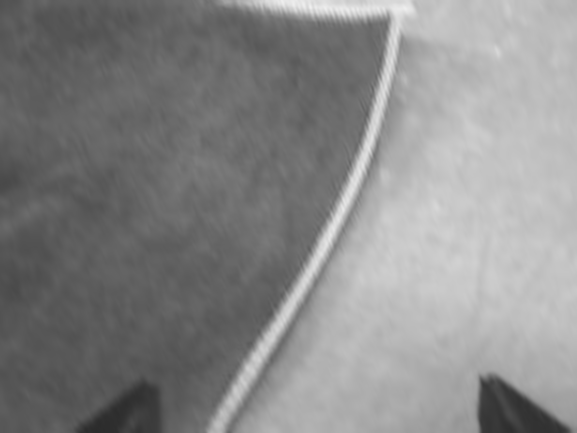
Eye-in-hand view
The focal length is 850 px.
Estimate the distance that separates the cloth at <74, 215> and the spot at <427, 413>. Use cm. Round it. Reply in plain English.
They're about 17 centimetres apart.
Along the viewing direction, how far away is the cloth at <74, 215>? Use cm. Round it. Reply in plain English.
Approximately 36 centimetres.
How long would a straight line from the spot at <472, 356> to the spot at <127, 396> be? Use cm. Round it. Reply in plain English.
Straight line: 20 centimetres.
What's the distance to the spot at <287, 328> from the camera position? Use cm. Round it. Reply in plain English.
32 centimetres, roughly.
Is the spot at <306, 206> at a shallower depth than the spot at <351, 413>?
No.
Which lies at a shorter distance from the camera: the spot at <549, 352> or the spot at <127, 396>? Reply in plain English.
The spot at <127, 396> is nearer the lens.
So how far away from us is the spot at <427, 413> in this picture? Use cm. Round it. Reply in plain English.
Roughly 29 centimetres from the viewpoint.
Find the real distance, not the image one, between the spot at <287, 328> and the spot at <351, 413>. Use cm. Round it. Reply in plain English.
Roughly 4 centimetres in a straight line.
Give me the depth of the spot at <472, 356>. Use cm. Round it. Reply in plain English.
30 centimetres or so.
